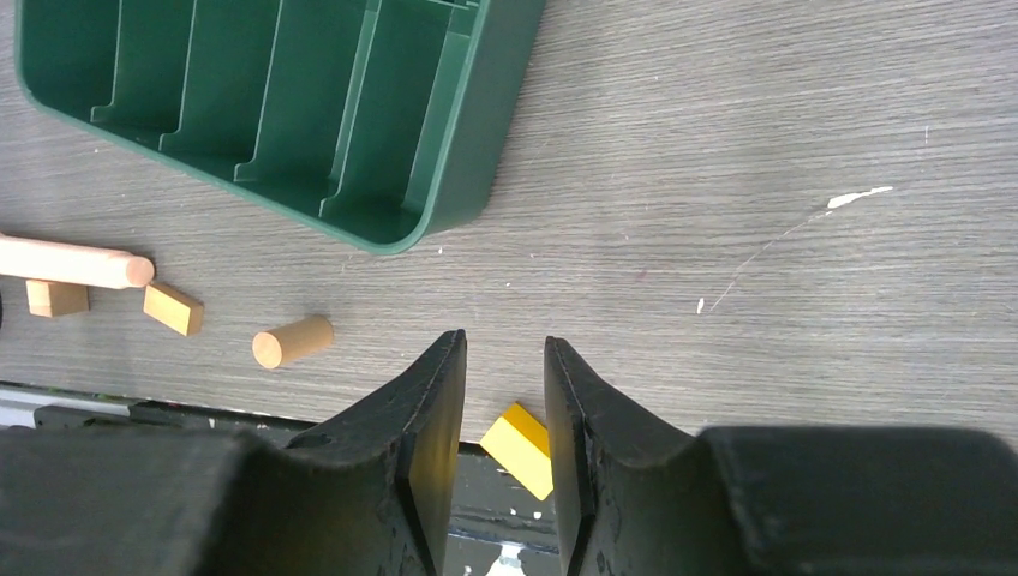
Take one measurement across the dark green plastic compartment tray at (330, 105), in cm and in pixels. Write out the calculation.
Physical size ≈ 25.2 cm
Edges: (85, 127), (507, 127)
Size in pixels = 507 − 85 = 422 px
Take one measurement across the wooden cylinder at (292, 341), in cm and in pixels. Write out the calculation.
Physical size ≈ 5.3 cm
Edges: (254, 354), (331, 329)
Size in pixels = √((331 − 254)² + (354 − 329)²) = 81 px
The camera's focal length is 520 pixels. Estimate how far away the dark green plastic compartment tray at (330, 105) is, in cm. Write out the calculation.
Depth = focal length × physical size / size in pixels = 520 × 25.2 / 422 = 31.1 cm
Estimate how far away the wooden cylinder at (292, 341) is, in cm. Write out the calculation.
Depth = focal length × physical size / size in pixels = 520 × 5.3 / 81 = 34.0 cm
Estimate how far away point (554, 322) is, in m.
0.312
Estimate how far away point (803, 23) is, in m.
0.244
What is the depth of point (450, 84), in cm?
30.9
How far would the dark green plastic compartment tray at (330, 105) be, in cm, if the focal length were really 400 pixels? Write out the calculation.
Depth = focal length × physical size / size in pixels = 400 × 25.2 / 422 = 23.9 cm
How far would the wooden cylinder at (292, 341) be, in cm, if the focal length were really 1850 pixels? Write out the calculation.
Depth = focal length × physical size / size in pixels = 1850 × 5.3 / 81 = 121.0 cm
